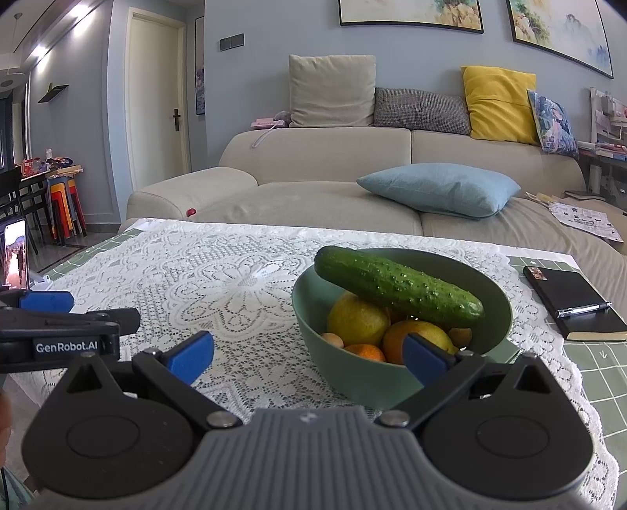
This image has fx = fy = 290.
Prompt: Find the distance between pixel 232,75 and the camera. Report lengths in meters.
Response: Roughly 1.49 m.

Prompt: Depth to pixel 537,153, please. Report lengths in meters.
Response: Roughly 1.03 m.

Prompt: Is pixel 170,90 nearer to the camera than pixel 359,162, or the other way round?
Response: Pixel 359,162.

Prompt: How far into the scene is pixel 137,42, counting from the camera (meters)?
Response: Roughly 1.78 m.

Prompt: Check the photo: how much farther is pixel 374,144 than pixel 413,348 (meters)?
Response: Roughly 1.15 m.

